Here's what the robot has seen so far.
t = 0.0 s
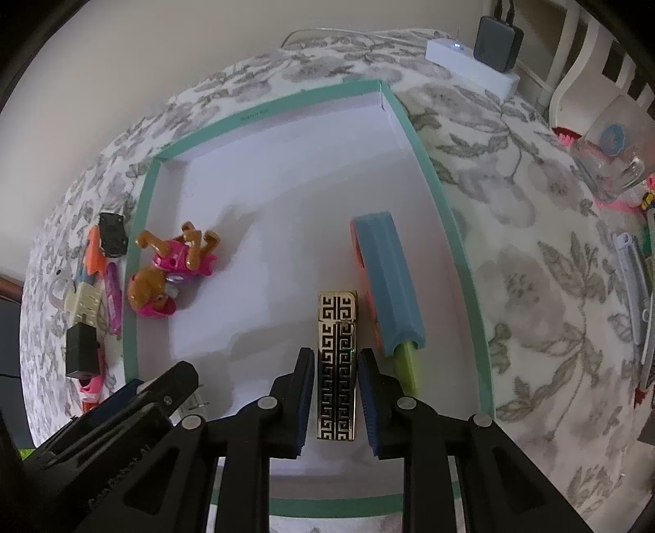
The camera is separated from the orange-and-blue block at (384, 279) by 10.6 cm.
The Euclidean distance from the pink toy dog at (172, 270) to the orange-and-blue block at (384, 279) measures 13.4 cm.
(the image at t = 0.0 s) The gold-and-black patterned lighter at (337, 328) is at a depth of 12.8 cm.
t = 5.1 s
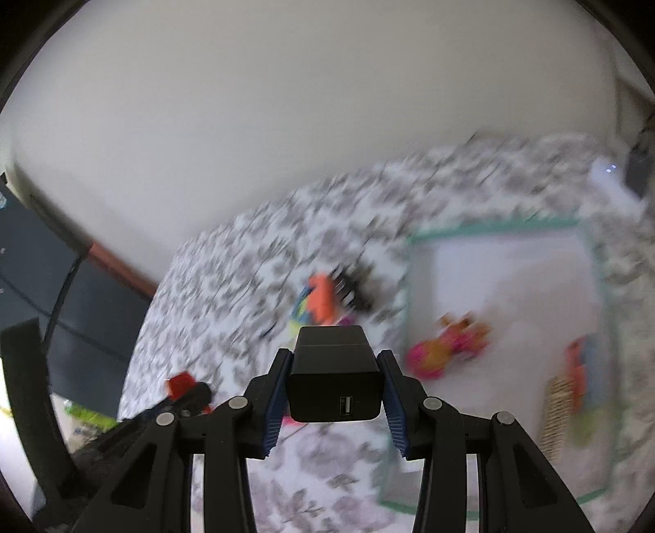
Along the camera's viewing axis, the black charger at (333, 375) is 9.6 cm out.
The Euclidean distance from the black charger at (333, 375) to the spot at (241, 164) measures 60.8 cm.
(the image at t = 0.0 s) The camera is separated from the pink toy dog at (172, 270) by 14.3 cm.
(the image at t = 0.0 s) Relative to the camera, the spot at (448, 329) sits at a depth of 13.5 cm.
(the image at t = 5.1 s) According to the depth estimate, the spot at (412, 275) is 28.7 cm from the camera.
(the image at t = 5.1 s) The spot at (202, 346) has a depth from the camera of 44.0 cm.
